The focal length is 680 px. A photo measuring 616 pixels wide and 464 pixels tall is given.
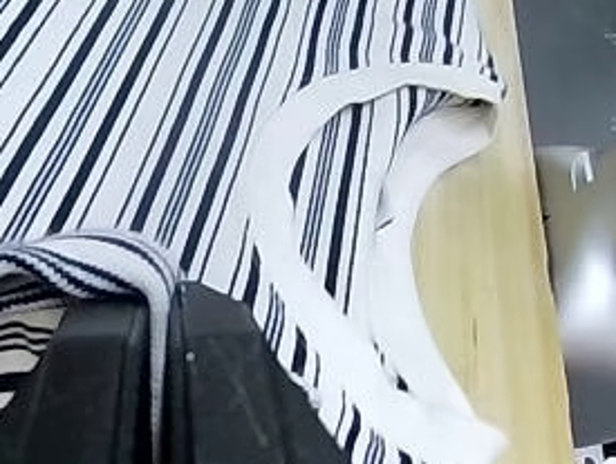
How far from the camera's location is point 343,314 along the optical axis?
0.194m

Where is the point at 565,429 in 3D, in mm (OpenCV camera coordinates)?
(80, 63, 232)

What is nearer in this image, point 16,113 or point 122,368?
point 122,368

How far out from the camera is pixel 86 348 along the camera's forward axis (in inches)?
2.84

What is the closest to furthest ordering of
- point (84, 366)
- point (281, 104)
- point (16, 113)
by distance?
1. point (84, 366)
2. point (16, 113)
3. point (281, 104)

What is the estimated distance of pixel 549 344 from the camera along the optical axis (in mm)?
251

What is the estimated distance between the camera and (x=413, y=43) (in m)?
0.277

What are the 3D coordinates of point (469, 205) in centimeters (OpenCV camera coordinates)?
(5.8, -1.0, 26.7)

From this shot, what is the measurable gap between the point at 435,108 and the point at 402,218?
2.37 inches

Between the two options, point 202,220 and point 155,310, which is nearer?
point 155,310

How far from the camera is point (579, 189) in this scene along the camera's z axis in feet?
0.989

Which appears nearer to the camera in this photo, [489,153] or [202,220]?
[202,220]

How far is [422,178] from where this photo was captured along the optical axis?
25.1cm

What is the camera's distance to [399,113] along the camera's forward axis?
0.256 metres

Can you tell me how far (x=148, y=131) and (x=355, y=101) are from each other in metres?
0.083

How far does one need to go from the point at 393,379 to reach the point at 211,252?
6.2cm

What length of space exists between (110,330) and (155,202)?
4.08 inches

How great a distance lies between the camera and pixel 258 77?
226mm

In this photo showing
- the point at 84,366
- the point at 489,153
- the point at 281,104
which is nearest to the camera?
the point at 84,366

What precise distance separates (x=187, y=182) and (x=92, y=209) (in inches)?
1.20

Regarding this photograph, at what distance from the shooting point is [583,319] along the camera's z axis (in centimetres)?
27.3

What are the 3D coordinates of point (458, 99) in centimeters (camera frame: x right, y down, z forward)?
(5.5, -5.0, 27.6)

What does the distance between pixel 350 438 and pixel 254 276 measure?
1.88 inches
